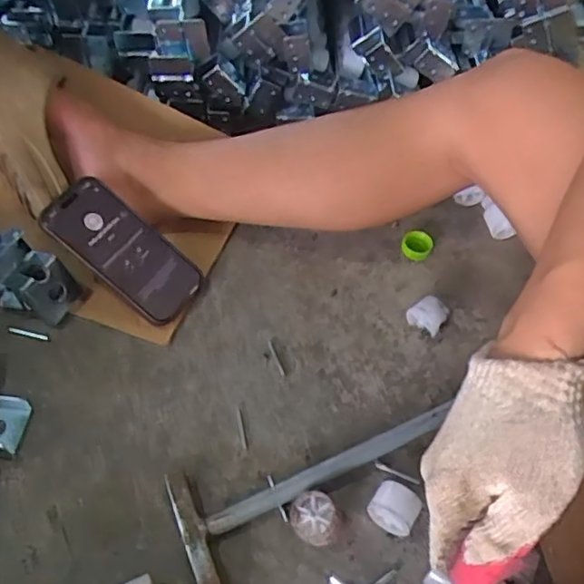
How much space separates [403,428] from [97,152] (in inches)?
15.19

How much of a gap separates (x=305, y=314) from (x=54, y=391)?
235 mm

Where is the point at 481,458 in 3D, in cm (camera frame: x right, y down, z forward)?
(9.8, 8.6, 31.3)

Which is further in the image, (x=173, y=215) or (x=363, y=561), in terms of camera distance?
(x=173, y=215)

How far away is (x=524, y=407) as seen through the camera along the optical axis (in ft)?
1.03

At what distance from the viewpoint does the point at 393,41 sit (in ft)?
2.13

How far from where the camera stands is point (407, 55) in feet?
2.15

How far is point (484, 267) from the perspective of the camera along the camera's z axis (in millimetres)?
625

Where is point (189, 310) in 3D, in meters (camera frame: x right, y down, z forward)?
(-0.098, 0.018, 0.576)

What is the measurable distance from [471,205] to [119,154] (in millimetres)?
379

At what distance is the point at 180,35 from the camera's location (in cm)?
64.8

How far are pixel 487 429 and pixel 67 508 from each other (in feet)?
1.07

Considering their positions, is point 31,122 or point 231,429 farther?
point 31,122

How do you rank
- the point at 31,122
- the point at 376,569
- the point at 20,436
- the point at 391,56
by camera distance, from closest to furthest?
the point at 376,569 → the point at 20,436 → the point at 31,122 → the point at 391,56

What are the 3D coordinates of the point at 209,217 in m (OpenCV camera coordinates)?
(-0.084, -0.076, 0.616)

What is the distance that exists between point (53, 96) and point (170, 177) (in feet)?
0.45

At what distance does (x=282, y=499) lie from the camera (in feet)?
1.52

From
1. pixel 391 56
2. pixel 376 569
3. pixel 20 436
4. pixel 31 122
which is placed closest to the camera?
pixel 376 569

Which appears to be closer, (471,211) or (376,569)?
(376,569)

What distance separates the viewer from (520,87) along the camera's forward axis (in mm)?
518

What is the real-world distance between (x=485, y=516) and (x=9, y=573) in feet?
1.11

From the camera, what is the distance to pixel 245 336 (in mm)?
563

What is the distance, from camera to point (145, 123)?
635 mm
